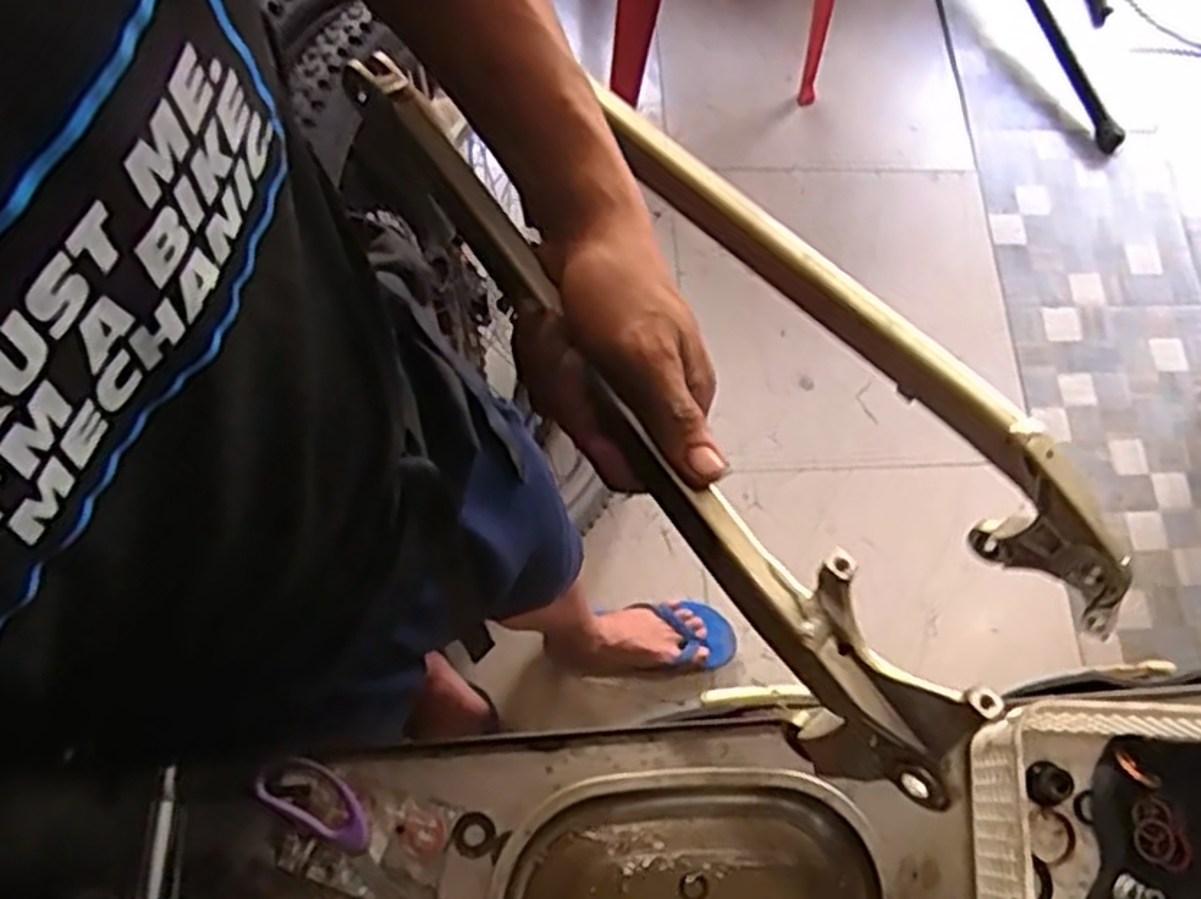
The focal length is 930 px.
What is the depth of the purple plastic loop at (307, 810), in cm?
51.8
